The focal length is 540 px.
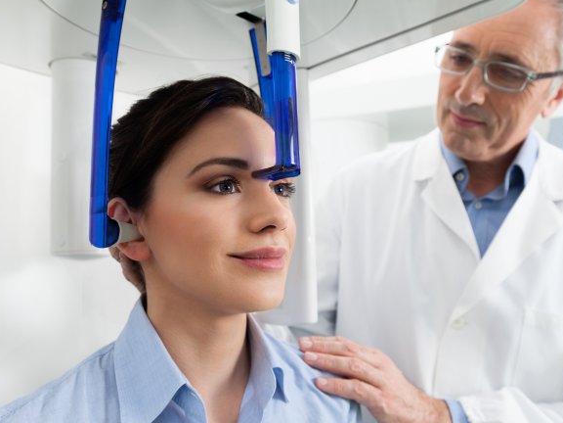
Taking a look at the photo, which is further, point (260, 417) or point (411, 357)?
point (411, 357)

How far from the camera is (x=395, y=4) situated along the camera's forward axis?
553mm

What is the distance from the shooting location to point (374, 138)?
144cm

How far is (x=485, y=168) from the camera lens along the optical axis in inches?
42.4

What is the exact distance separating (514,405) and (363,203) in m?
0.47

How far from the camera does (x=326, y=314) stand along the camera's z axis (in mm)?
1109

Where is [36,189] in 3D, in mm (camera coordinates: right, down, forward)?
(-265, -24, 598)

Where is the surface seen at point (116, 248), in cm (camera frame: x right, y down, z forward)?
(-20, 4, 67)

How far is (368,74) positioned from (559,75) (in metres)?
0.51

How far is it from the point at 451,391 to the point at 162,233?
603 mm

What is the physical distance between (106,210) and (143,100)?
19 centimetres

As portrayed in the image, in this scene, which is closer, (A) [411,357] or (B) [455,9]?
(B) [455,9]

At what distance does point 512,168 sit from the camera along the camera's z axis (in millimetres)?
1042

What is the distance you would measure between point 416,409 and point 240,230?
0.45 m

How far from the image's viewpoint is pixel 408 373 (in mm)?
960

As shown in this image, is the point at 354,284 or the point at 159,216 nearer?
the point at 159,216

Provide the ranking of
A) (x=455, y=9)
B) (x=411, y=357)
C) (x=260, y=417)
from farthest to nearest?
1. (x=411, y=357)
2. (x=260, y=417)
3. (x=455, y=9)

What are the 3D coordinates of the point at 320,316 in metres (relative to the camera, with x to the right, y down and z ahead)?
(0.08, 0.22, 1.11)

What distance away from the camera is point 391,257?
104 centimetres

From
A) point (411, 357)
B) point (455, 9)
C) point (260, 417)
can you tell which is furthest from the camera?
point (411, 357)

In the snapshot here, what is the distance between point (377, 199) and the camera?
3.66 feet

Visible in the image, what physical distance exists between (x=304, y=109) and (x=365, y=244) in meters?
0.41

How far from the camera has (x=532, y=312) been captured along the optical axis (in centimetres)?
92
